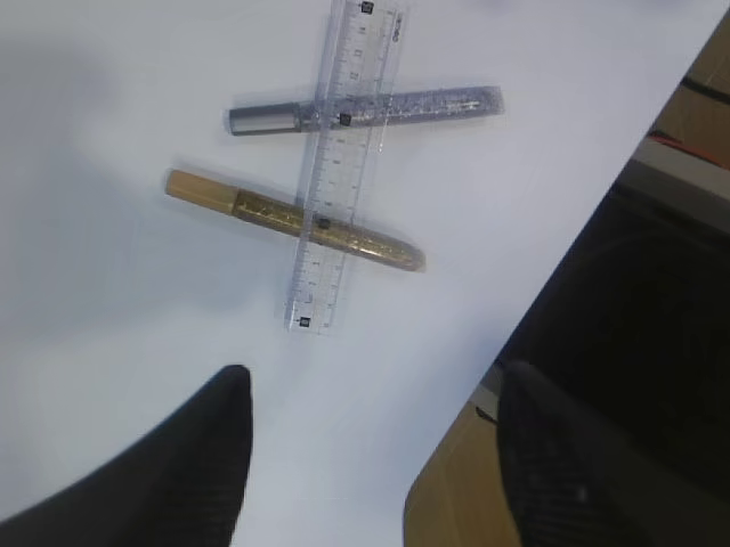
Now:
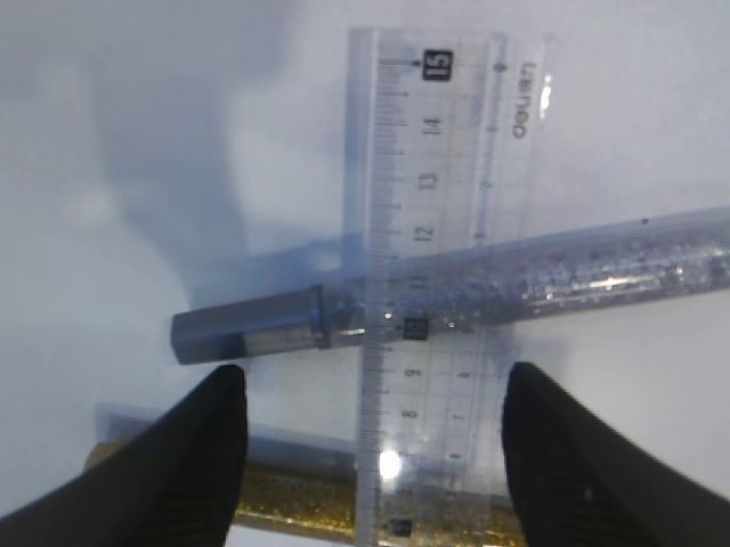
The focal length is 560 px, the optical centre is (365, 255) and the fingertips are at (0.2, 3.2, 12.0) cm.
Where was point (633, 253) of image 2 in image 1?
[432, 96]
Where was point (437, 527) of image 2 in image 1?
[340, 226]
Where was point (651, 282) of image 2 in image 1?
[437, 110]
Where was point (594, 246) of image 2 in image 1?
[418, 93]
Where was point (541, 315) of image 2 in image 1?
[393, 119]
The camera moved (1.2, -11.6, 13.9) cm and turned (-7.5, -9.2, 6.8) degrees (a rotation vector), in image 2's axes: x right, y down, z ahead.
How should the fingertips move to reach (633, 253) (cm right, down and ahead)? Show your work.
Match in image 1: (432, 96)
Lens distortion: small
Corrected for the turn = (432, 96) rotated by (7.5, 9.2, -6.8) degrees = (506, -6)
Disparity in y = -6 − 253 = -259 px
Pixels from centre = -6 − 255 = -261 px
Depth = (focal length × move down − pixels from centre × move ahead) / disparity = (560 × (-11.6) − (-261) × 13.9) / (-259) = (-6496 − (-3627.9)) / (-259) = -2868.1 / (-259) = 11.1 cm
Right of the camera = (x − centre x) × depth / focal length = (633 − 365) × 11.1 / 560 = 5.3 cm
Down from the camera = (y − centre y) × depth / focal length = (253 − 255) × 11.1 / 560 = 0.0 cm
Offset = (right, down, depth) − fingertips = (5.3, 0.0, 11.1) − (0.2, 3.2, 12.0) = (5.1, -3.2, -0.9) cm
Is that point where the fingertips would close? no
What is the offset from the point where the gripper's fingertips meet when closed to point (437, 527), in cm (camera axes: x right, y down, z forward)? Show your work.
Match in image 1: (340, 226)
Lens distortion: small
Corrected for the turn = (340, 226) rotated by (7.5, 9.2, -6.8) degrees = (423, 149)
Disparity in y = 149 − 527 = -378 px
Pixels from centre = 149 − 255 = -106 px
Depth = (focal length × move down − pixels from centre × move ahead) / disparity = (560 × (-11.6) − (-106) × 13.9) / (-378) = (-6496 − (-1473.4)) / (-378) = -5022.6 / (-378) = 13.3 cm
Right of the camera = (x − centre x) × depth / focal length = (437 − 365) × 13.3 / 560 = 1.7 cm
Down from the camera = (y − centre y) × depth / focal length = (527 − 255) × 13.3 / 560 = 6.5 cm
Offset = (right, down, depth) − fingertips = (1.7, 6.5, 13.3) − (0.2, 3.2, 12.0) = (1.5, 3.3, 1.3) cm
Is that point where the fingertips would close? no
